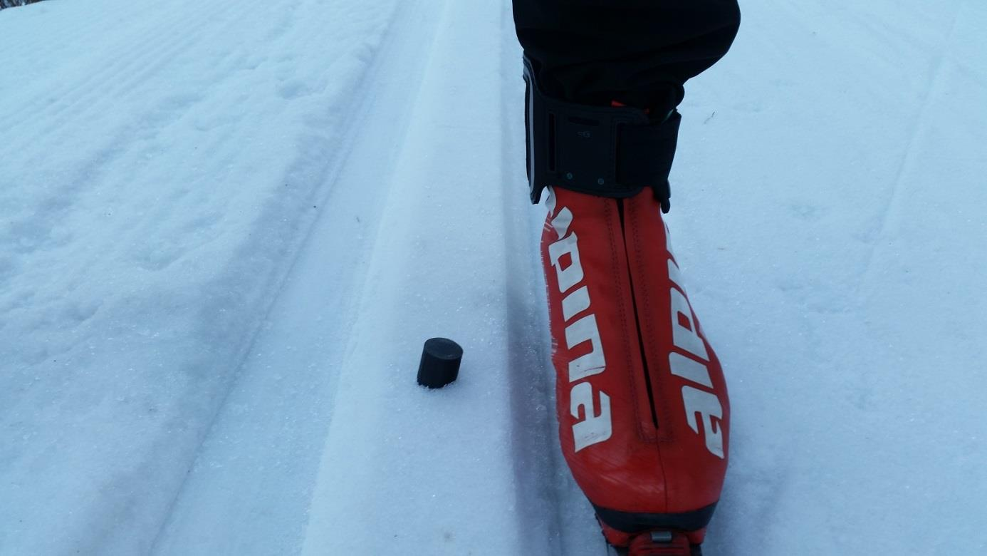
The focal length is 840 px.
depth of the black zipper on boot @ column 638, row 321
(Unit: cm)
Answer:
49.4 centimeters
